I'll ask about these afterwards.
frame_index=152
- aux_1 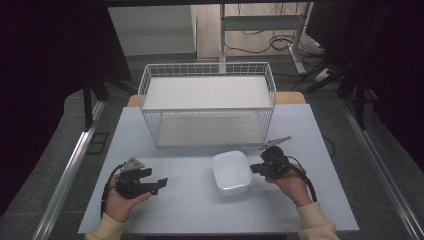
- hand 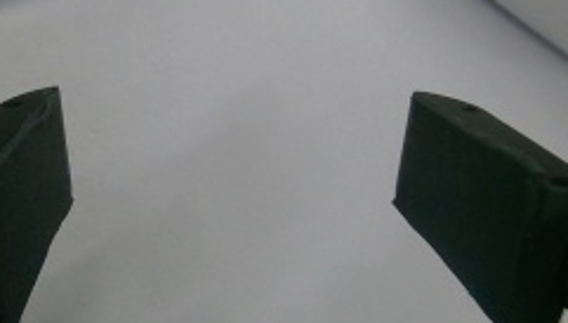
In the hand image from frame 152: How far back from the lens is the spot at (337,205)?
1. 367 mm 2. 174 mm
2
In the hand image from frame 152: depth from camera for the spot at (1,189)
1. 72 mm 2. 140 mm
1
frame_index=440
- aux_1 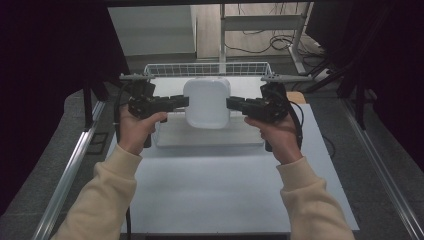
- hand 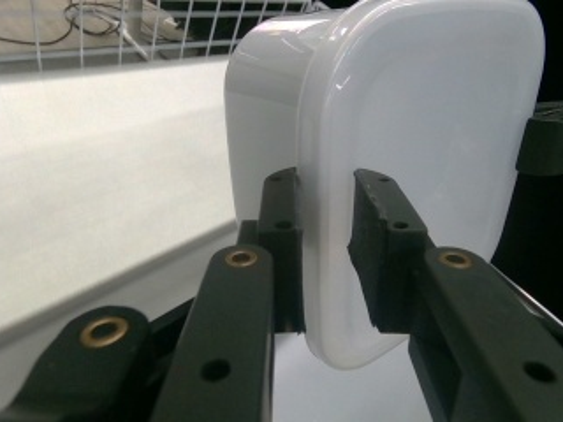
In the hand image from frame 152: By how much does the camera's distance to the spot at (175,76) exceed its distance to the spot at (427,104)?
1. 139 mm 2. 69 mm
2
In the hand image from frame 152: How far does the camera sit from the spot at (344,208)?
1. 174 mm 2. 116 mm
1
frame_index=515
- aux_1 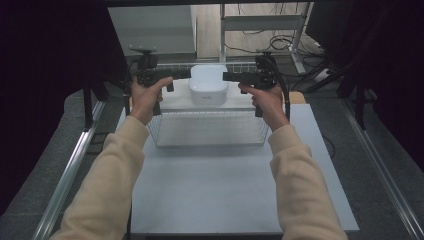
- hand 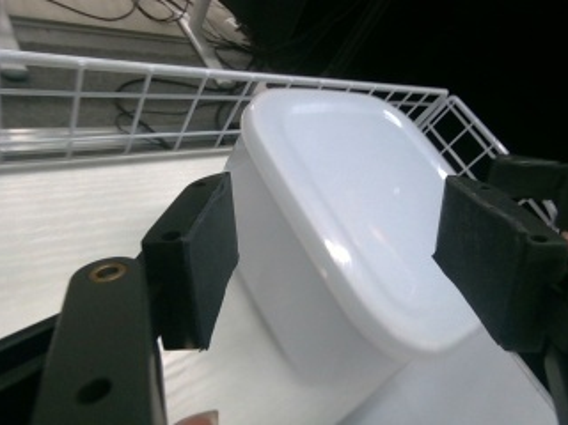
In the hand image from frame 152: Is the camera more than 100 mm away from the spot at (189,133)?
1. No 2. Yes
2
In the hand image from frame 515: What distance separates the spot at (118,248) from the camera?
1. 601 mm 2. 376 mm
2
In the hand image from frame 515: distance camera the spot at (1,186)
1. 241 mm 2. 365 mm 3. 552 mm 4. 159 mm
2
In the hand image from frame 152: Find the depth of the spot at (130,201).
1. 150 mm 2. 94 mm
1
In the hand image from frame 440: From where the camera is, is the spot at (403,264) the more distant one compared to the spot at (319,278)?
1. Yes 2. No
2
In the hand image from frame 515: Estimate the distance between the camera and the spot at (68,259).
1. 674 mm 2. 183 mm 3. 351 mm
3
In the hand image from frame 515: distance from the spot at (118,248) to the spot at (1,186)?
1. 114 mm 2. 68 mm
1
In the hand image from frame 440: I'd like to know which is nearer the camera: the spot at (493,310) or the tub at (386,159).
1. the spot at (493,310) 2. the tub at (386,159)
1
